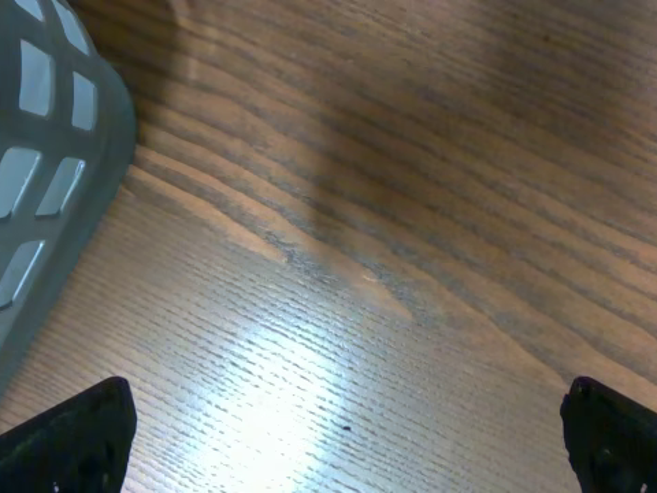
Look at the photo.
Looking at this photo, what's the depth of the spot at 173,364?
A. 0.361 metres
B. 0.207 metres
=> B. 0.207 metres
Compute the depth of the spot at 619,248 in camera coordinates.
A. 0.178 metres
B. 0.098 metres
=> A. 0.178 metres
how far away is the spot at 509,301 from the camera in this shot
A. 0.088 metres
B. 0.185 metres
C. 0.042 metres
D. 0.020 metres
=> B. 0.185 metres
